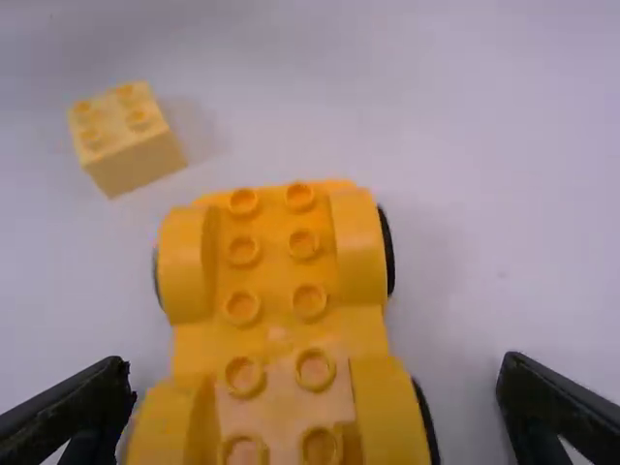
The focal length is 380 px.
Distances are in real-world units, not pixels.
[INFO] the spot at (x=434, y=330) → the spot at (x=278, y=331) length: 5 centimeters
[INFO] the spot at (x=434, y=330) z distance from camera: 12 centimeters
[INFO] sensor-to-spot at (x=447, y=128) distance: 16 centimeters
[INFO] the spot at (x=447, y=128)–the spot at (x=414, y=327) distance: 9 centimeters
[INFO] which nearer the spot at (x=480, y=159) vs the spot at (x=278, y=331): The spot at (x=278, y=331)
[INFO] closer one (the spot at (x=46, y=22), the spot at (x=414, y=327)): The spot at (x=414, y=327)
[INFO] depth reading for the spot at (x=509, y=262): 13 centimeters
